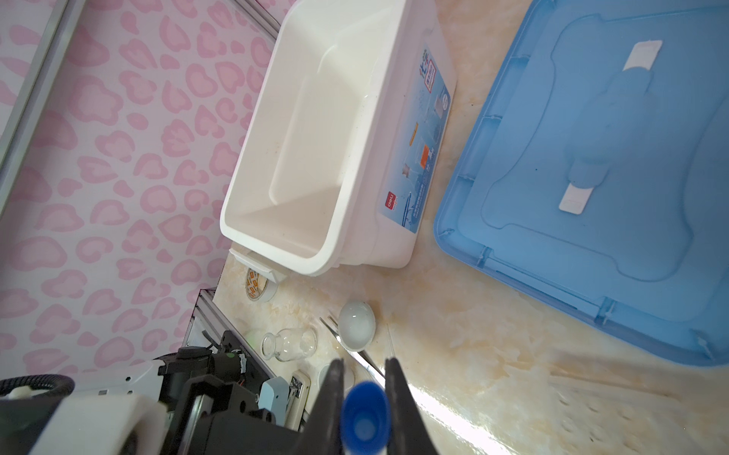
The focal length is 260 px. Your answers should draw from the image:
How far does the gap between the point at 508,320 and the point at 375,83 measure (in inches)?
9.85

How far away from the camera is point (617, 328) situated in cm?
21.0

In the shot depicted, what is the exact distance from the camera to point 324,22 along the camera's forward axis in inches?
14.48

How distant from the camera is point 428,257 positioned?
1.094 feet

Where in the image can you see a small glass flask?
(290, 344)

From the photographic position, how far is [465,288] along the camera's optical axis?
0.30m

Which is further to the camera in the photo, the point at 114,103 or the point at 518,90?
the point at 114,103

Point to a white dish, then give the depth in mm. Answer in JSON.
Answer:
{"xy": [356, 325], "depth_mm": 363}

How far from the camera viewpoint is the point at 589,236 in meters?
0.23

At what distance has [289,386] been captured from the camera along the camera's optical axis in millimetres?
387

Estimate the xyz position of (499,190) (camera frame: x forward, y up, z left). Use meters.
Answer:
(0.292, 0.041, -0.157)

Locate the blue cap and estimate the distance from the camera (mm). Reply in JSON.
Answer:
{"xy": [365, 410], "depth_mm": 73}

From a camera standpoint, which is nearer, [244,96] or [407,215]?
[407,215]

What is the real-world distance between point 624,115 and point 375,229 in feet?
0.83

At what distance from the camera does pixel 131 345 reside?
25.68 inches

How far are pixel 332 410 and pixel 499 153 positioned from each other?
31.5 cm

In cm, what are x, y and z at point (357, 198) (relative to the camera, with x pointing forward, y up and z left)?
(22.3, 2.5, 0.4)

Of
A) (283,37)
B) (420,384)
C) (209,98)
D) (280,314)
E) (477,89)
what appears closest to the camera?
(420,384)

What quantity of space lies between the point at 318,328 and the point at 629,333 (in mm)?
371

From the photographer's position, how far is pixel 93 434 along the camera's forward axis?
0.228 ft
